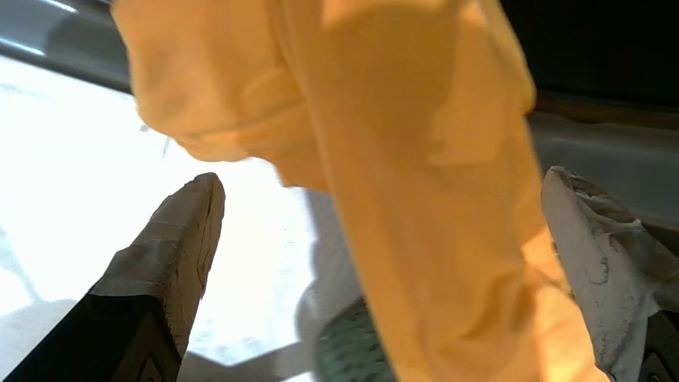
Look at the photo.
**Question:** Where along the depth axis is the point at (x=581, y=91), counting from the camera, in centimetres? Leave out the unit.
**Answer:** 16.9

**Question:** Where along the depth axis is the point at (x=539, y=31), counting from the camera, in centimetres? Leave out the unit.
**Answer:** 17.3

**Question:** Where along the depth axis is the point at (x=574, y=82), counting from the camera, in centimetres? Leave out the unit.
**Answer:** 16.7

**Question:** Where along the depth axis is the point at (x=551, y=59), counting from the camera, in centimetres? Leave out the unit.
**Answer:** 17.1

